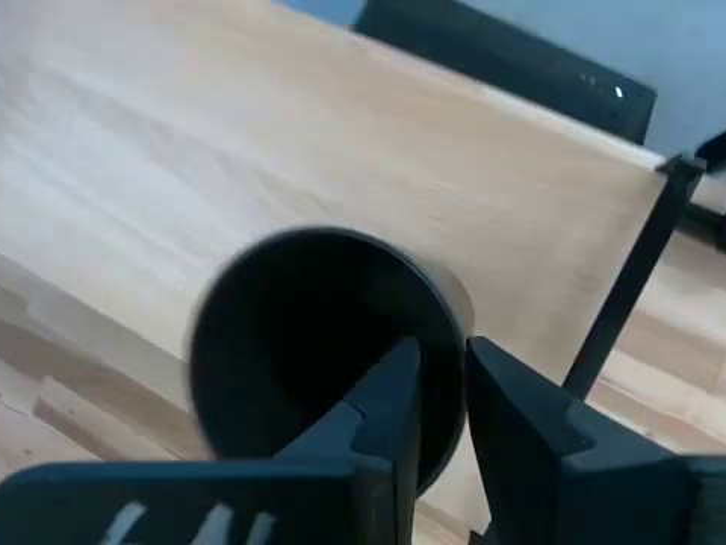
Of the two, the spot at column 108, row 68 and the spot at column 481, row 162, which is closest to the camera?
the spot at column 481, row 162
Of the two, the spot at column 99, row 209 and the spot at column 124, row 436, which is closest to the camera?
the spot at column 99, row 209
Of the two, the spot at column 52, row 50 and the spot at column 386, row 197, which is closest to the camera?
the spot at column 386, row 197
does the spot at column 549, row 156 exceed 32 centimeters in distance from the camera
no
